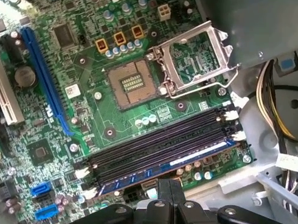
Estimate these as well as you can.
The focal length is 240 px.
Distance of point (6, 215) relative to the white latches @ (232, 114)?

about 23.6 cm

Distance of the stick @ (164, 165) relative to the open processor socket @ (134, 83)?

about 8.4 cm

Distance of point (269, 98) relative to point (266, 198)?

about 10.7 cm

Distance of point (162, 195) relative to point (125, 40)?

about 15.0 cm

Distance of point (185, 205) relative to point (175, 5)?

about 18.9 cm

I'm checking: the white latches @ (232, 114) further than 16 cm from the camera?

yes

